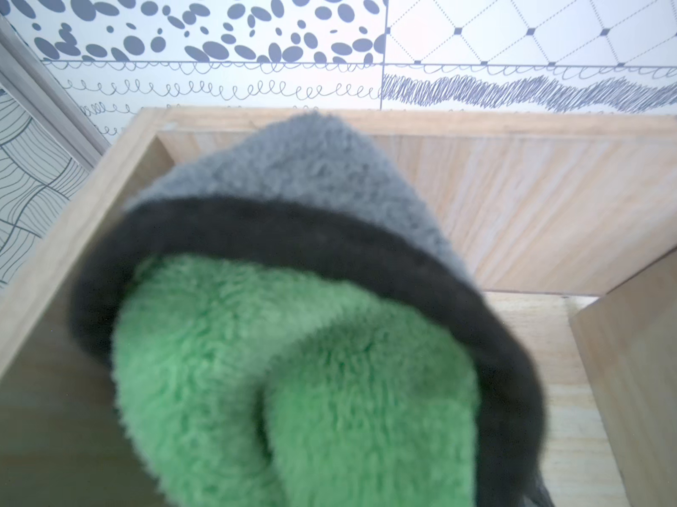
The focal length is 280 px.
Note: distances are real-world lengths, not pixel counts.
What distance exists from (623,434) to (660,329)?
0.183 feet

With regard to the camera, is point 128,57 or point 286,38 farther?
point 128,57

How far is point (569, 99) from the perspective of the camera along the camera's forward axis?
0.942 ft

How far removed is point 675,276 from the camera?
110 millimetres

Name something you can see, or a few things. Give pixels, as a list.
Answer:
- cloth (296, 350)

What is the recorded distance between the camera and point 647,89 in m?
0.27

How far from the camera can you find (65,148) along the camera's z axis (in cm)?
39.6

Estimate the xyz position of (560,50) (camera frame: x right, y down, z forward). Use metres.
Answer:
(0.212, -0.182, 0.255)

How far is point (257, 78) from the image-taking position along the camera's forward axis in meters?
0.32

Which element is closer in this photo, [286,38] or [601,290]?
[601,290]

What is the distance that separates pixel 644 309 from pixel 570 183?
9.1 cm

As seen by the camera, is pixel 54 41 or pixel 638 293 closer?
pixel 638 293

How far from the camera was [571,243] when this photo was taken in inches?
4.43

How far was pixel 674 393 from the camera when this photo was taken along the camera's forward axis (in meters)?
0.11

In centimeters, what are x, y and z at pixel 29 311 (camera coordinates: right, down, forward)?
(-6.8, 1.2, 6.8)

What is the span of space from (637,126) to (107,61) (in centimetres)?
45.5

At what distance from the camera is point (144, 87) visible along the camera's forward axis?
0.35 meters

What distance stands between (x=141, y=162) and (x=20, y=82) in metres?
0.41
